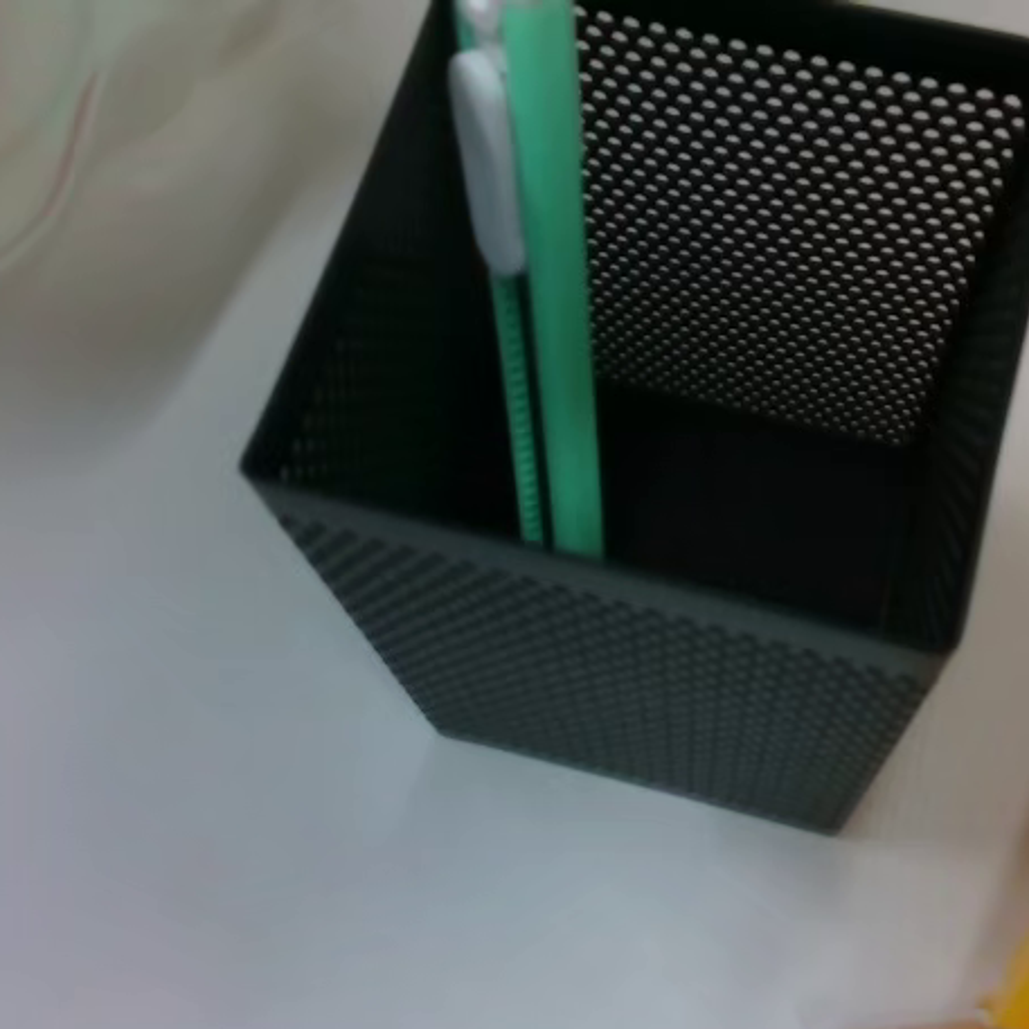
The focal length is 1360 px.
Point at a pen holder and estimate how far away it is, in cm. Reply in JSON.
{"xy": [609, 654], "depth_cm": 15.7}
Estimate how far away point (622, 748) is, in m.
0.206
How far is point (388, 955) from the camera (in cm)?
22.1
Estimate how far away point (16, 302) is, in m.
0.263
